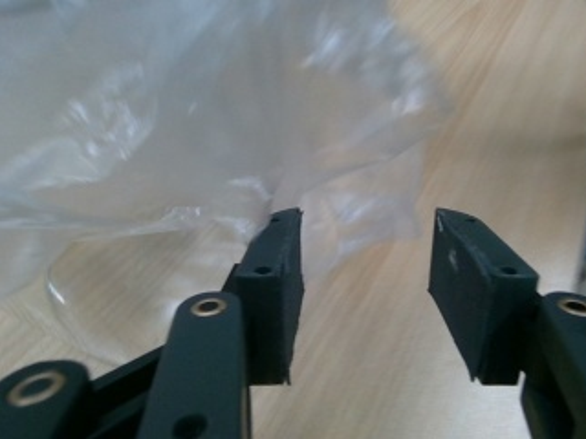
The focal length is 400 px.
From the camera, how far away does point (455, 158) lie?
0.826 ft

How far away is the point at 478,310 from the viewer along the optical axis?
0.244 feet

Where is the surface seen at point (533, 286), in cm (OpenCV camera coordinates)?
(4.4, 1.2, 6.9)

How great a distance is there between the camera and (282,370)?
76 mm

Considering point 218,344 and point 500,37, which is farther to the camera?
point 500,37

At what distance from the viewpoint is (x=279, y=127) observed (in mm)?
258

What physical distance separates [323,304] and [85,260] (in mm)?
128

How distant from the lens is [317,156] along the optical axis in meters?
0.243

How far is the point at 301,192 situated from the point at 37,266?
0.474 ft

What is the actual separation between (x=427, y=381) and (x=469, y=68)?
256 mm

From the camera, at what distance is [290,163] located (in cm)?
24.2

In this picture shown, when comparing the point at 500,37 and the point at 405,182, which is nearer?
the point at 405,182

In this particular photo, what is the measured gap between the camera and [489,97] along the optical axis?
0.289 meters

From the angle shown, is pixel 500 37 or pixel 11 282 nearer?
pixel 11 282

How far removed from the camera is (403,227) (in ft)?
0.721

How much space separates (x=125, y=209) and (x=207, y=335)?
0.597 feet

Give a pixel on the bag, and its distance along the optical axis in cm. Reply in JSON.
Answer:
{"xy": [343, 183], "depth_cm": 23.1}

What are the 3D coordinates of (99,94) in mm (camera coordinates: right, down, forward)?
(-125, -82, 269)
